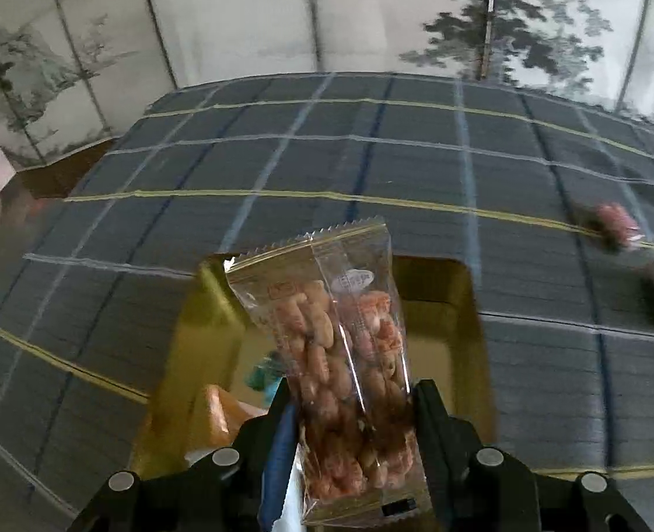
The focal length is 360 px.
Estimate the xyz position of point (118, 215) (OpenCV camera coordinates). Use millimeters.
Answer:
(-251, -64, 377)

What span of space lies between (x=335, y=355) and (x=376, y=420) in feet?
0.078

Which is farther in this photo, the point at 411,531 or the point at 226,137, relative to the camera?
the point at 226,137

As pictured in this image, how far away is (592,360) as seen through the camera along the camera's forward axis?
19.7cm

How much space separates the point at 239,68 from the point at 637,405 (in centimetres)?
126.0

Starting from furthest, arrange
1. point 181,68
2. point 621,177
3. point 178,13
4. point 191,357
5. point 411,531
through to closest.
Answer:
point 181,68 → point 178,13 → point 621,177 → point 191,357 → point 411,531

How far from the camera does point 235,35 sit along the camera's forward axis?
0.944 metres

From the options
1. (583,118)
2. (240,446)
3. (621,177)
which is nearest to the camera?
(240,446)

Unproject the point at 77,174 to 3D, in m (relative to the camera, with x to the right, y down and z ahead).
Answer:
(-1.319, -0.508, 1.516)

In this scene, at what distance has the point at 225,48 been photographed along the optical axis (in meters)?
0.983

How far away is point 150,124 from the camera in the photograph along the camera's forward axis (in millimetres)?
545

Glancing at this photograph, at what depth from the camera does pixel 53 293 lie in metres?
0.313

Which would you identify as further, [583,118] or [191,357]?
[583,118]

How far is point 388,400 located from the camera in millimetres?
104

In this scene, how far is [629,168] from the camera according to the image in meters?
0.336

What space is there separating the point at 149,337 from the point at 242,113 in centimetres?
36.7

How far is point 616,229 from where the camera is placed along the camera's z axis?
0.824 feet

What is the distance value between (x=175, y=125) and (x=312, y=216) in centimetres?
35.5

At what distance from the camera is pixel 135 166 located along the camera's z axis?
1.476ft

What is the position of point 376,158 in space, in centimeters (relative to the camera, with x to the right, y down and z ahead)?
(5.1, -11.6, 37.2)

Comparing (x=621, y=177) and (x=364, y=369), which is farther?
(x=621, y=177)

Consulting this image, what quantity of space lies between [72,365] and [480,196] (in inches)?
16.06

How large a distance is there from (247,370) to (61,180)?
2028 mm
